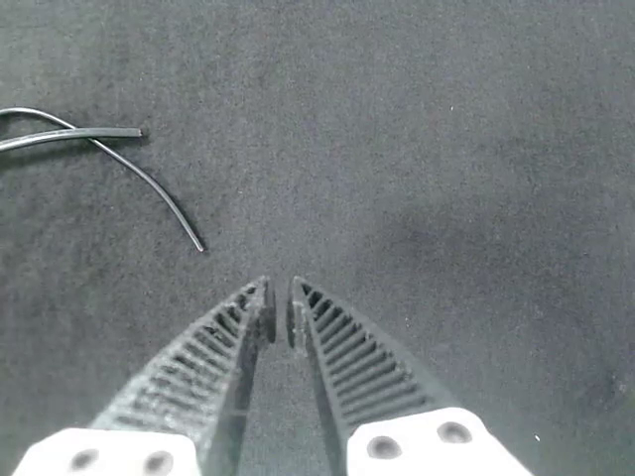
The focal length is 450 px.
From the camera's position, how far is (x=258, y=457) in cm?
20.0

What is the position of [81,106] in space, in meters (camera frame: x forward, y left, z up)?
(0.218, 0.111, 0.060)

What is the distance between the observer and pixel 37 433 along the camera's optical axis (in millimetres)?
200

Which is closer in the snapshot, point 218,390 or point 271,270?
point 218,390

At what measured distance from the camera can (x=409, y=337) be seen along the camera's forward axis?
20.7cm

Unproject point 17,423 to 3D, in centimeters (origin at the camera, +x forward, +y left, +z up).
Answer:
(20.0, 13.1, -8.6)

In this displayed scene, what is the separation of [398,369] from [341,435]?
0.020 m

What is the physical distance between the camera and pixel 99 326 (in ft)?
0.675

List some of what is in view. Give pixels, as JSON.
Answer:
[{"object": "black cord", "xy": [98, 135]}]

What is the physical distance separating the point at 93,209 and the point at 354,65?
0.468 feet

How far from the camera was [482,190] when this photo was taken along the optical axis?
21.5 cm

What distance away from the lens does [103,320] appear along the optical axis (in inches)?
8.11

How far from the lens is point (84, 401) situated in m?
0.202

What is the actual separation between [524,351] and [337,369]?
0.478 ft

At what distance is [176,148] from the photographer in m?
0.216

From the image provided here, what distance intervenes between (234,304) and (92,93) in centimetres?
15.9
